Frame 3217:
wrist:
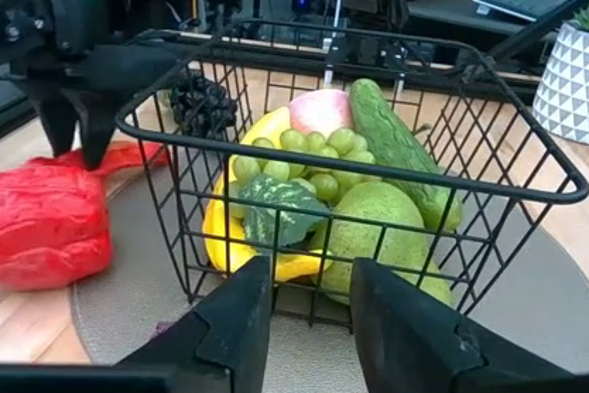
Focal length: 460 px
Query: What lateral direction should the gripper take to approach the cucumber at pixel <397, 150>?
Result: right
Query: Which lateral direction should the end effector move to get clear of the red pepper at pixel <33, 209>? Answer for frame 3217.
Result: right
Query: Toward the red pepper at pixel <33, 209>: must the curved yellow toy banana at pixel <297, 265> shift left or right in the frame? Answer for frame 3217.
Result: left
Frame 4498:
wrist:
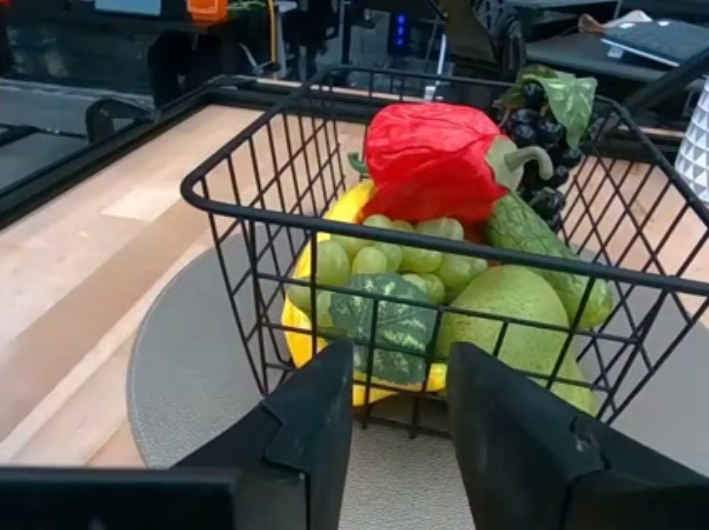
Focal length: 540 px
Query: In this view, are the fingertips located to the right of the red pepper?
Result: no
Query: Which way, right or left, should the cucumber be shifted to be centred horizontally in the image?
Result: left
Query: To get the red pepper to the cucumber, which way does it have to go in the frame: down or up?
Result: down
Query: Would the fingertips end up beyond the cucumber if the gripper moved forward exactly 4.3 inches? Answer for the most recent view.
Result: no
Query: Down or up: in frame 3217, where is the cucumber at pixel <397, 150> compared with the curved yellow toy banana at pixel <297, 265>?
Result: up
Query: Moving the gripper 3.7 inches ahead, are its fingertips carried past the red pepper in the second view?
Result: no
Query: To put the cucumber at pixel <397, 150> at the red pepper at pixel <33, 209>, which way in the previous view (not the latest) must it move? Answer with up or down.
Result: down
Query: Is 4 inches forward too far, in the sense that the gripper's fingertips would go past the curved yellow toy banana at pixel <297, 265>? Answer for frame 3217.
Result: no
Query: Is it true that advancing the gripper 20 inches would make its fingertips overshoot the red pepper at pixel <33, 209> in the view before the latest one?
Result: yes
